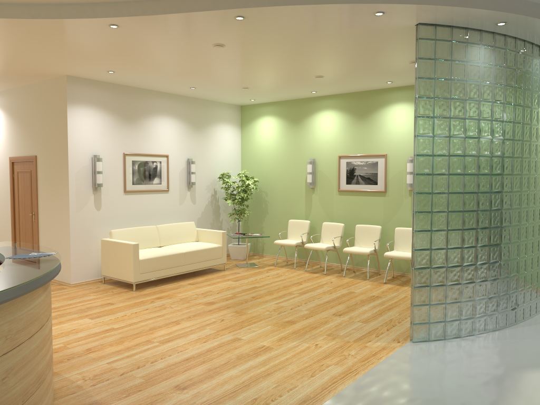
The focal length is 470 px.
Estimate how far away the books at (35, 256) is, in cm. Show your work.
Opposite edges: (21, 256), (50, 254)
Actual span ~ 23.7 cm
Span in pixels = sqrt((50 - 21)**2 + (256 - 254)**2) = 29 px
Depth = focal length * actual span / span in pixels = 470 * 23.7 / 29 = 384.1 cm
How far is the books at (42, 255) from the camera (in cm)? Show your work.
Opposite edges: (28, 254), (56, 254)
Actual span ~ 22.4 cm
Span in pixels = 56 - 28 = 28 px
Depth = focal length * actual span / span in pixels = 470 * 22.4 / 28 = 376.0 cm
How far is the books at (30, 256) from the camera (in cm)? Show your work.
Opposite edges: (15, 257), (42, 254)
Actual span ~ 21.3 cm
Span in pixels = sqrt((42 - 15)**2 + (257 - 254)**2) = 27 px
Depth = focal length * actual span / span in pixels = 470 * 21.3 / 27 = 370.8 cm
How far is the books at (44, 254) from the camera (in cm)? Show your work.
Opposite edges: (28, 254), (56, 253)
Actual span ~ 22.5 cm
Span in pixels = sqrt((56 - 28)**2 + (254 - 253)**2) = 28 px
Depth = focal length * actual span / span in pixels = 470 * 22.5 / 28 = 377.7 cm
